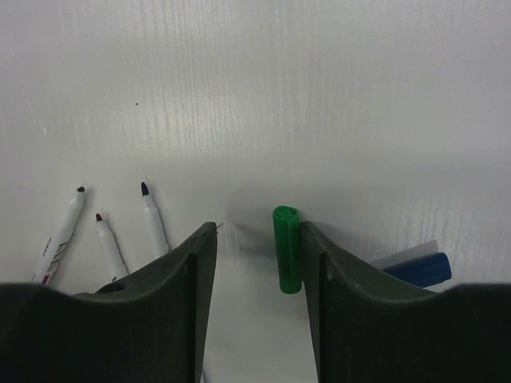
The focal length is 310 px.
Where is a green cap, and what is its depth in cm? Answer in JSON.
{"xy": [286, 219], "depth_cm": 14.1}
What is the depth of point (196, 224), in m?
0.164
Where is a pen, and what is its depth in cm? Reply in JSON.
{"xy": [57, 243], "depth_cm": 19.1}
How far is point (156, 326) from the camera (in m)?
0.065
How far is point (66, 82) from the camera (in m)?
0.162
